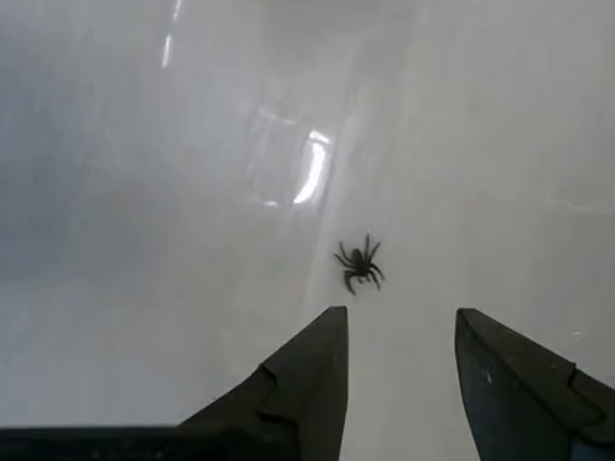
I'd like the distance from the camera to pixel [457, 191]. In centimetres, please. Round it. The camera is 28 centimetres from pixel [457, 191].
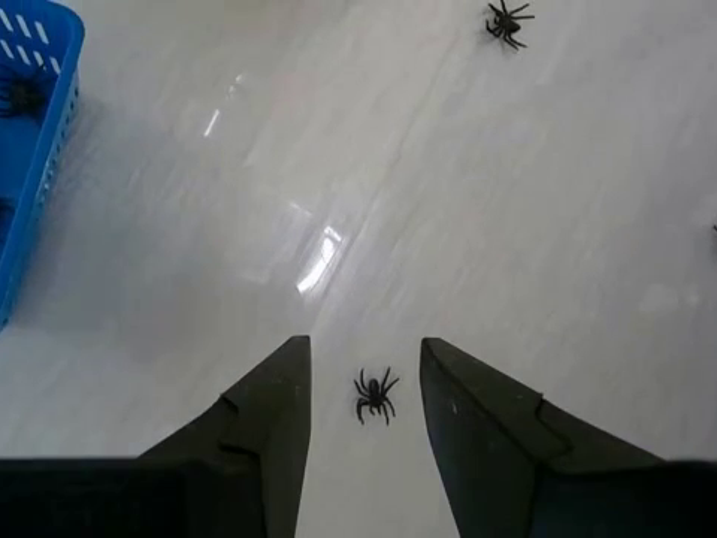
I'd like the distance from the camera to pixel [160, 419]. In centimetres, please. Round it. The camera is 25 centimetres from pixel [160, 419].
